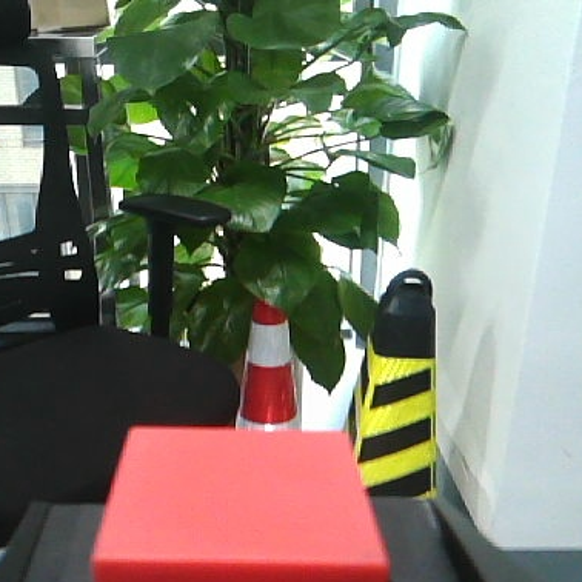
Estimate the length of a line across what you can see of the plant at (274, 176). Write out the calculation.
Physical size ≈ 64.3 cm
Endpoints: (107, 140), (393, 202)
Apparent size = sqrt((393 - 107)^2 + (202 - 140)^2) = 293 px
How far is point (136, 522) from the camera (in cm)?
8.4
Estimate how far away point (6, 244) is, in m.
1.409
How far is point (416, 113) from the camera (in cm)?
162.0
